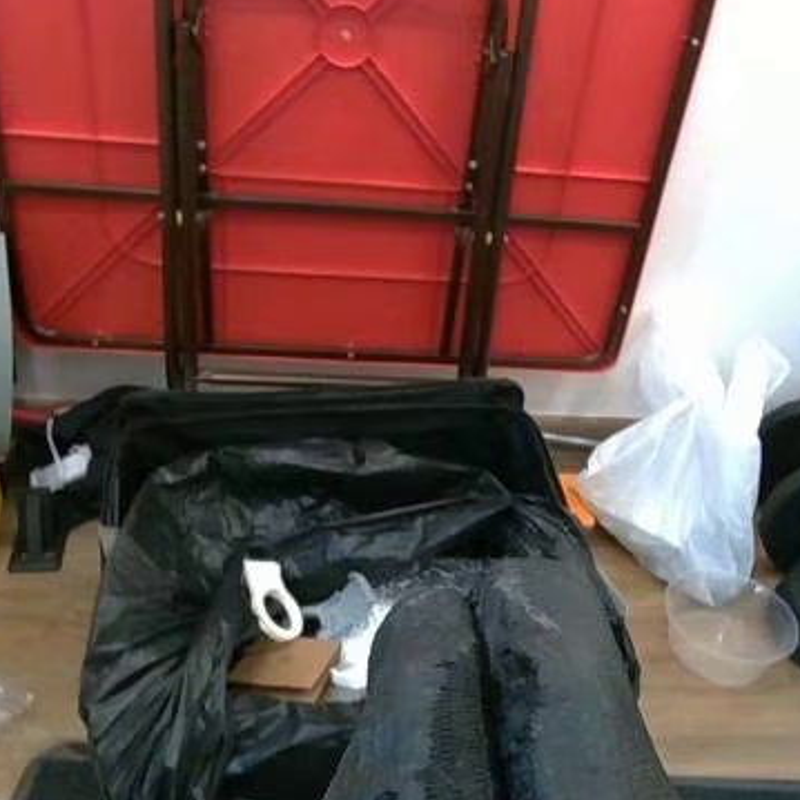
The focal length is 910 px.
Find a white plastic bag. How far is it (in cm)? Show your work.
Position in the image: (669, 484)
Edge pixels: (656, 573), (697, 347)
Apparent size = √((697 - 656)² + (573 - 347)²) = 230 px
True size ≈ 31.9 cm
Depth = focal length × true size / apparent size = 910 × 31.9 / 230 = 126.2 cm
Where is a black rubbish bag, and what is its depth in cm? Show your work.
Position in the image: (382, 484)
Edge pixels: (80, 702), (557, 491)
Apparent size = √((557 - 80)² + (702 - 491)²) = 522 px
True size ≈ 50.9 cm
Depth = focal length × true size / apparent size = 910 × 50.9 / 522 = 88.7 cm
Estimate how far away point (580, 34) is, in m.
1.071
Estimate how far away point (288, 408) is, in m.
0.978
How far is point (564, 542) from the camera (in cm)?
92.1
